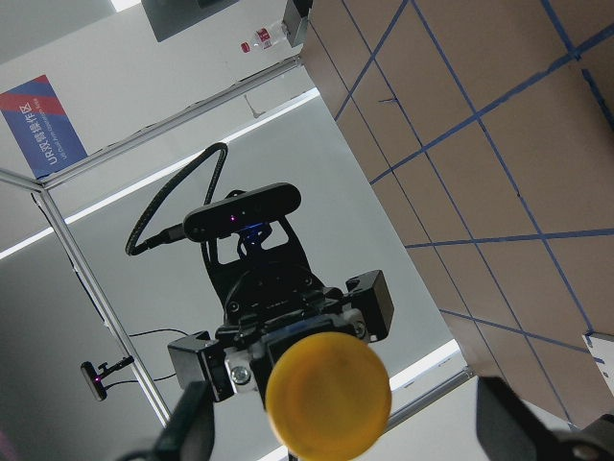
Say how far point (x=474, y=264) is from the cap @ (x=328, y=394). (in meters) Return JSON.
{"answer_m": 1.004}
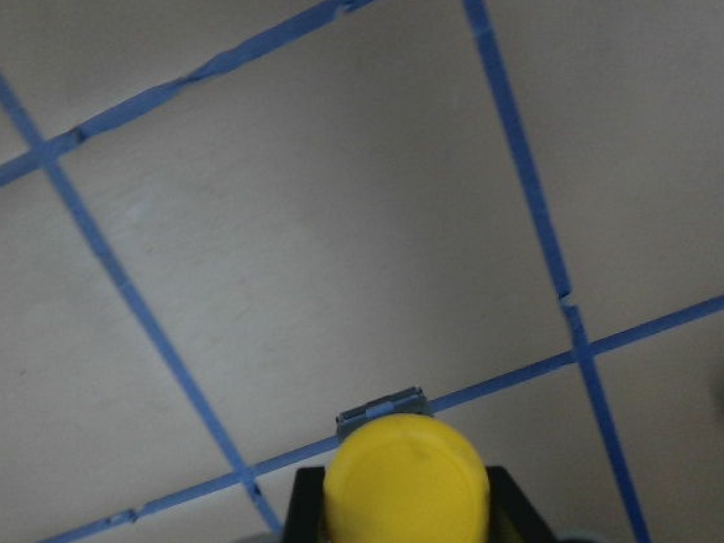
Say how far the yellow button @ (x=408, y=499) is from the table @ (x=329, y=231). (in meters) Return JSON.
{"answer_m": 0.229}
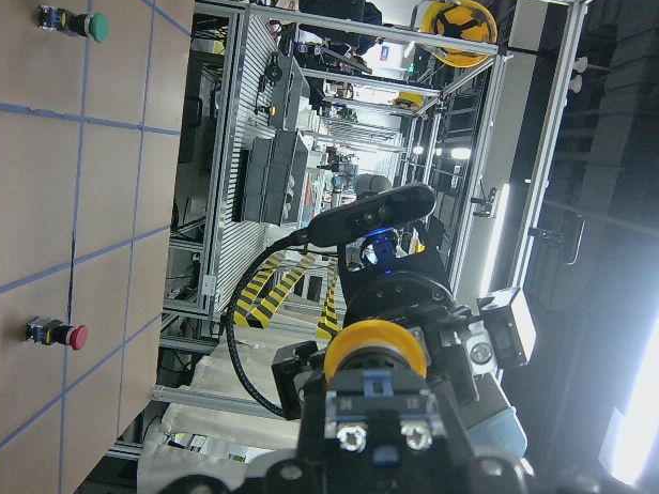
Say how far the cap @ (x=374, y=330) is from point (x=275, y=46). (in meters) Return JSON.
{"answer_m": 2.257}
